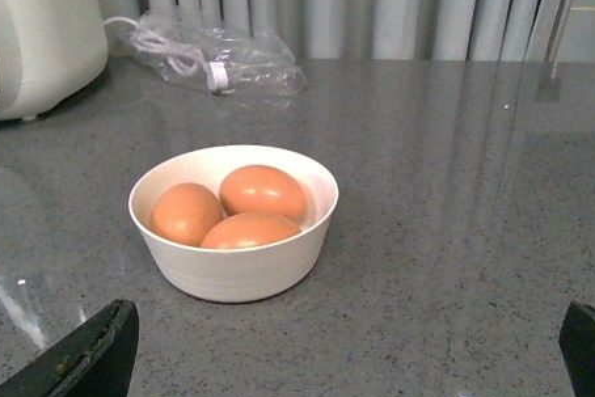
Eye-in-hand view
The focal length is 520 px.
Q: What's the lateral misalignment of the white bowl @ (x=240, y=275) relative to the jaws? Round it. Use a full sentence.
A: The lateral move that lines the hand up with the white bowl @ (x=240, y=275) is 4 centimeters to the left.
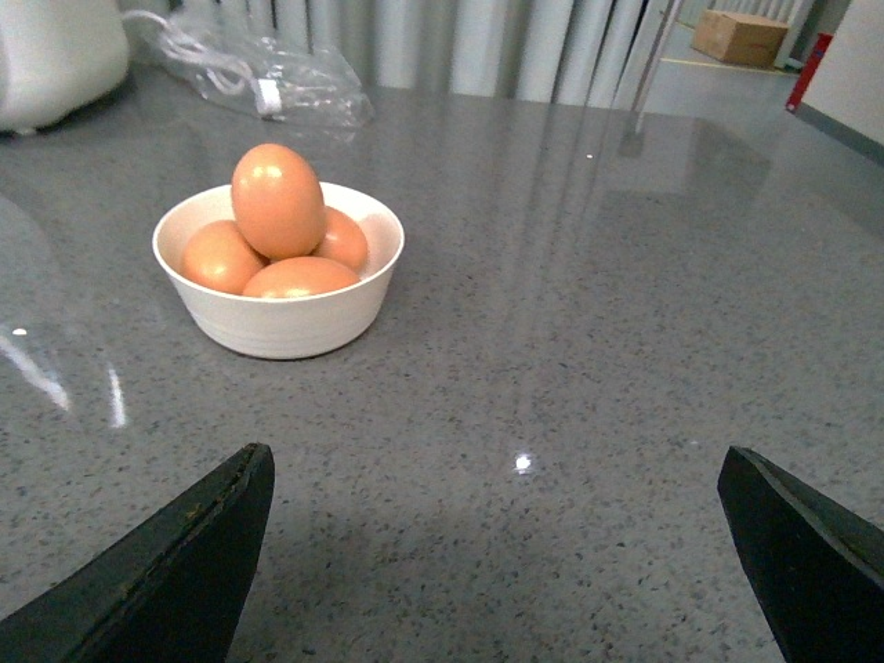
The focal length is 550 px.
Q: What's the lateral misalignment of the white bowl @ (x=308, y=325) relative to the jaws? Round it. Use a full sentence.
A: The lateral move that lines the hand up with the white bowl @ (x=308, y=325) is 7 centimeters to the left.
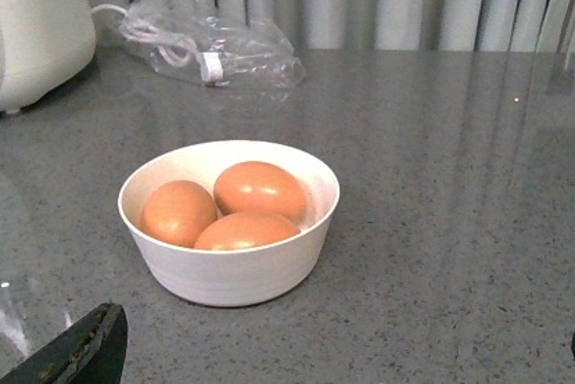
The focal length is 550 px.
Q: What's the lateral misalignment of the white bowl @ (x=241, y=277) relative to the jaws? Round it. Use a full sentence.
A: The lateral move that lines the hand up with the white bowl @ (x=241, y=277) is 3 centimeters to the left.
